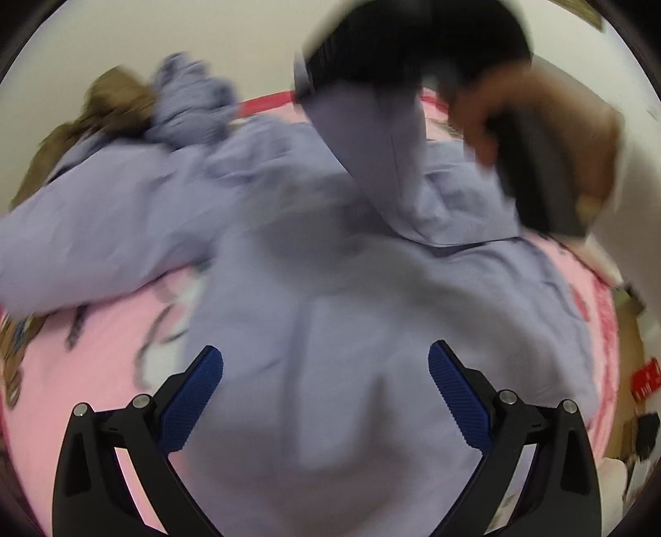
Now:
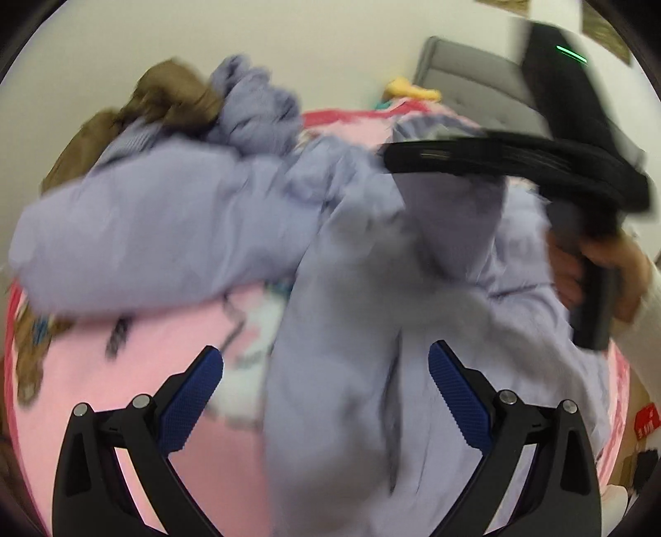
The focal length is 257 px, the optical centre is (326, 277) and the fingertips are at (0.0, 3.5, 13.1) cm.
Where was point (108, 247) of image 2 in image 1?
[55, 250]
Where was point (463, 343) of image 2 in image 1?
[384, 306]
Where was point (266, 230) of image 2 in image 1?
[188, 214]
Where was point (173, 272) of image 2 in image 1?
[108, 264]
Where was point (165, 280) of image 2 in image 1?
[103, 272]
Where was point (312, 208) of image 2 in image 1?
[234, 186]
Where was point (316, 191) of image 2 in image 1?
[239, 170]
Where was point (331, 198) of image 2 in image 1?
[253, 174]
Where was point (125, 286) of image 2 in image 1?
[71, 282]
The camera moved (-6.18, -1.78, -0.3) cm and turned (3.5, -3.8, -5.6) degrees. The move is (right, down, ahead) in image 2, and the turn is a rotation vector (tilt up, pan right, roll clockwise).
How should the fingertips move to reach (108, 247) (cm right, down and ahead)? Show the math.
Match in image 1: (55, 250)
Lens distortion: too large to triangulate
Depth ≈ 15.8 cm
Right of the camera ≈ -18.7 cm
Down from the camera ≈ -2.6 cm
From the fingertips = (right, down, depth) - fingertips = (-18.7, -2.6, 15.8) - (0.0, 3.5, 13.1) = (-18.7, -6.1, 2.7) cm
Between the fingers? no
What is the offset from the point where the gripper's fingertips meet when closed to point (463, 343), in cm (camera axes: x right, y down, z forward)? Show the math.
Match in image 1: (384, 306)
Lens distortion: too large to triangulate
Depth ≈ 19.2 cm
Right of the camera ≈ 11.8 cm
Down from the camera ≈ 5.6 cm
From the fingertips = (right, down, depth) - fingertips = (11.8, 5.6, 19.2) - (0.0, 3.5, 13.1) = (11.8, 2.1, 6.1) cm
Between the fingers? no
